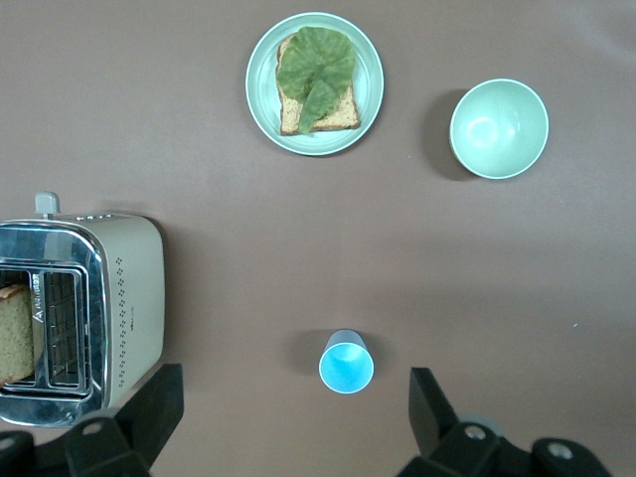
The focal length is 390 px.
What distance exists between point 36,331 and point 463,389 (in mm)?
619

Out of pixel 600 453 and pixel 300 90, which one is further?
pixel 600 453

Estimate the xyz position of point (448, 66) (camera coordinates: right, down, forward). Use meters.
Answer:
(0.190, -0.263, 0.570)

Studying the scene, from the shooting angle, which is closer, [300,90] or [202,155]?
[300,90]

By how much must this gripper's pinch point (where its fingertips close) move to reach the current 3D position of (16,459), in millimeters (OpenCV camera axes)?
(-63, -10, -71)

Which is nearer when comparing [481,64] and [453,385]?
[481,64]

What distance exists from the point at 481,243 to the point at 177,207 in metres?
0.481

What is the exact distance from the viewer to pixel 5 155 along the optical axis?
0.597 m

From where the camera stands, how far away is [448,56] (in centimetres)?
56.8

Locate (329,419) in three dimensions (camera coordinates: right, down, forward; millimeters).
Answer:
(14, 299, 647)

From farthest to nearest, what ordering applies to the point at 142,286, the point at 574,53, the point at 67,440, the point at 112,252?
the point at 574,53
the point at 142,286
the point at 112,252
the point at 67,440

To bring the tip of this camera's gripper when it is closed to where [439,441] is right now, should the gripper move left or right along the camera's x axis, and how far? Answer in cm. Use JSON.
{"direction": "right", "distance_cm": 4.4}

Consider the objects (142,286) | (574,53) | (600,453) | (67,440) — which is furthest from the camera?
(600,453)

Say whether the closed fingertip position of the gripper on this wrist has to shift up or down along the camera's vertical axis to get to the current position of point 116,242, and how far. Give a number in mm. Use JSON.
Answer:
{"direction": "up", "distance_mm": 62}

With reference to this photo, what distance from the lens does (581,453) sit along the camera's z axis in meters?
0.094

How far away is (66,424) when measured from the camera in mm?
466

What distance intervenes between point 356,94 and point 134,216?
0.380m

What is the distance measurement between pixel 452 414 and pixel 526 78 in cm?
60.5

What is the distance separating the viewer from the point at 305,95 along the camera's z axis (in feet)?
1.801

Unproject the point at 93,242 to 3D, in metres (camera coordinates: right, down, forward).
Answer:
(-0.262, 0.000, 0.441)

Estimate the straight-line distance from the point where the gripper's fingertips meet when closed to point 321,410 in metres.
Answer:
0.529

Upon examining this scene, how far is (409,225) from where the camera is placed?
60.2cm

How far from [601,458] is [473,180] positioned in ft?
1.714

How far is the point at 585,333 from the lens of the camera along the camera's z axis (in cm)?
61.9

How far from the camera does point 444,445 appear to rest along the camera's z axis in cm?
10.0

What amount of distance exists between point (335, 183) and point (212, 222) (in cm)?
20.3

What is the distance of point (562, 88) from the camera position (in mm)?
571
